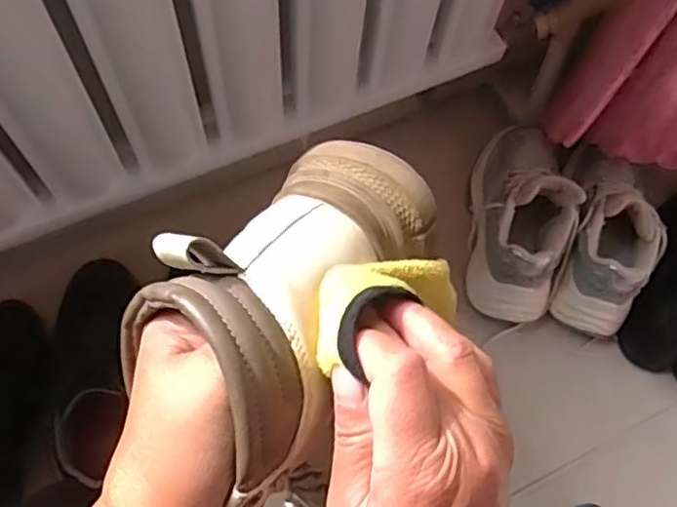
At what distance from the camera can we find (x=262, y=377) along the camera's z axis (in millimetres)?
234

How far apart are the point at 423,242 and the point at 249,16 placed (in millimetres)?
292

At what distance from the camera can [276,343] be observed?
0.245 metres

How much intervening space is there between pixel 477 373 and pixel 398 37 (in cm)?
45.6

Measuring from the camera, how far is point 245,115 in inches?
24.64

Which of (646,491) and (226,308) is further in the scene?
(646,491)

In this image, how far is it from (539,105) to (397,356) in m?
0.717

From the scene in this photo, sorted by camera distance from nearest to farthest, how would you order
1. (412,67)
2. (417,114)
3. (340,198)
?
(340,198), (412,67), (417,114)

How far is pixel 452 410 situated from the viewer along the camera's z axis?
23.8 cm

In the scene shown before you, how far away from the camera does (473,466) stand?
22.7 centimetres

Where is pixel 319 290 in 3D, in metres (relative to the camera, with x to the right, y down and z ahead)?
(-0.008, 0.015, 0.267)

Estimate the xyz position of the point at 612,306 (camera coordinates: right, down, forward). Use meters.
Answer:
(0.316, 0.061, 0.756)

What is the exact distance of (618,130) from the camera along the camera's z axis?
2.451 feet

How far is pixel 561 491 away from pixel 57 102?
2.211 ft

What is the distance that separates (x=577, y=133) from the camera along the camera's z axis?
76.0 centimetres

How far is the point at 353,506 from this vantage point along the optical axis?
23.9 centimetres

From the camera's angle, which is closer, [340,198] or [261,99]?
[340,198]

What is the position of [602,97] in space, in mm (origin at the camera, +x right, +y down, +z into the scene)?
(283, -167, 702)

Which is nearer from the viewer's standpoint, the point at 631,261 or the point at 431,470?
the point at 431,470

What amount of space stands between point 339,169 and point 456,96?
26.05 inches

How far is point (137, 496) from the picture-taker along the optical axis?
229mm

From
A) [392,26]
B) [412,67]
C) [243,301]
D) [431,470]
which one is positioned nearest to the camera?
[431,470]

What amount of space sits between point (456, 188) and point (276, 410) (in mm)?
651
